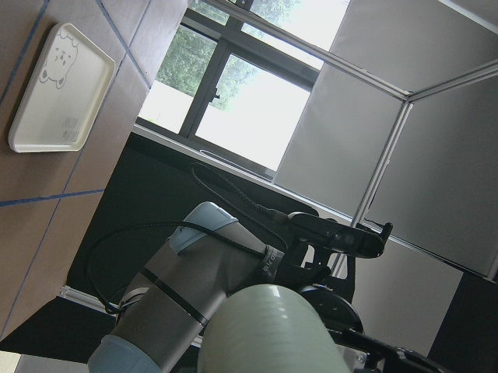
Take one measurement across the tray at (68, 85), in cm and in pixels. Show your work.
True size ≈ 22.3 cm
Edges: (40, 151), (87, 39)
Size in pixels = sqrt((87 - 40)^2 + (151 - 39)^2) = 121 px
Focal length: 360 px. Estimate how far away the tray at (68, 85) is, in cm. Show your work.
Depth = focal length * true size / size in pixels = 360 * 22.3 / 121 = 66.3 cm
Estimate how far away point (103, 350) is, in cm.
38.7
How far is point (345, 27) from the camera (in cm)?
242.0
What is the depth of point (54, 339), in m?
1.739
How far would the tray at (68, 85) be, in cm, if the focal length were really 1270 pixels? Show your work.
Depth = focal length * true size / size in pixels = 1270 * 22.3 / 121 = 234.1 cm
